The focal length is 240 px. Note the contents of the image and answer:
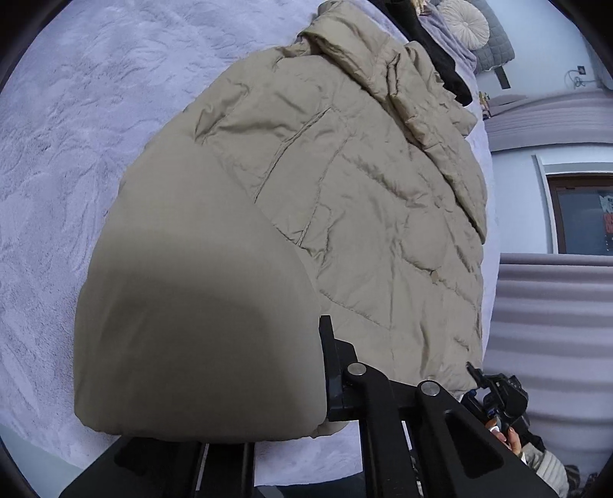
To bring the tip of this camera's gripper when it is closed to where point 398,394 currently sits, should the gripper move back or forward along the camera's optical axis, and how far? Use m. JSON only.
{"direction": "back", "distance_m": 0.062}

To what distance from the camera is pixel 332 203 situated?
16.6cm

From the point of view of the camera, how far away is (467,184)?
0.330 metres

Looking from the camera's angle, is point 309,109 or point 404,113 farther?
point 404,113

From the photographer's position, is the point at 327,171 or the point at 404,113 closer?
the point at 327,171

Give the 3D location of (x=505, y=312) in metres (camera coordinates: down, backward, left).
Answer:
(0.229, -0.787, -0.904)

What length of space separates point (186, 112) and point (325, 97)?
13.8cm

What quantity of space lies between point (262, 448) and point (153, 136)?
21.2 centimetres

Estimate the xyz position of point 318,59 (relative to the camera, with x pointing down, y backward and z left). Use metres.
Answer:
(-0.208, -0.175, -0.010)

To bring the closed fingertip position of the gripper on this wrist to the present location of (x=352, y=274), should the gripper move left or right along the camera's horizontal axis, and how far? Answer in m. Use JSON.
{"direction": "right", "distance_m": 0.031}

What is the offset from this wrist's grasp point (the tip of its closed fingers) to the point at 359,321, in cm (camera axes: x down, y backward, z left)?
(0.7, -2.9, -3.6)

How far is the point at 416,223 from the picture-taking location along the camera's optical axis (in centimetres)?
22.8

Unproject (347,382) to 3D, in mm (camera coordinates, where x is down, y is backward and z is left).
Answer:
(41, -72, -13)

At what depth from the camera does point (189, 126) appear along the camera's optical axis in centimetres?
10.4

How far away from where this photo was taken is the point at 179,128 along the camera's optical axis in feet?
0.328

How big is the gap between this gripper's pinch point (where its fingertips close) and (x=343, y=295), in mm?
35

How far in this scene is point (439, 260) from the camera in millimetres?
246

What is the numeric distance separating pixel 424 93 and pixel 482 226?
0.285 m

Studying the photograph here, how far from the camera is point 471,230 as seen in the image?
1.192 feet

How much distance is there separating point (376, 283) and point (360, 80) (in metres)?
0.221

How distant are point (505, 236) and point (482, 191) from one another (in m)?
0.889

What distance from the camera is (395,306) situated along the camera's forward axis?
0.187 meters

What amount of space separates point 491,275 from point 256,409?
2.495 feet

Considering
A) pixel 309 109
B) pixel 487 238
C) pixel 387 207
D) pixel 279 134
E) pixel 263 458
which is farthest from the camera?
pixel 487 238

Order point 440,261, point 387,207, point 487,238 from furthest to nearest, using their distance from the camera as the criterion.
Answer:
point 487,238
point 440,261
point 387,207

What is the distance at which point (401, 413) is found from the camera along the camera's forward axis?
2.49 inches

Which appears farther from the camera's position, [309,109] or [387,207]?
[387,207]
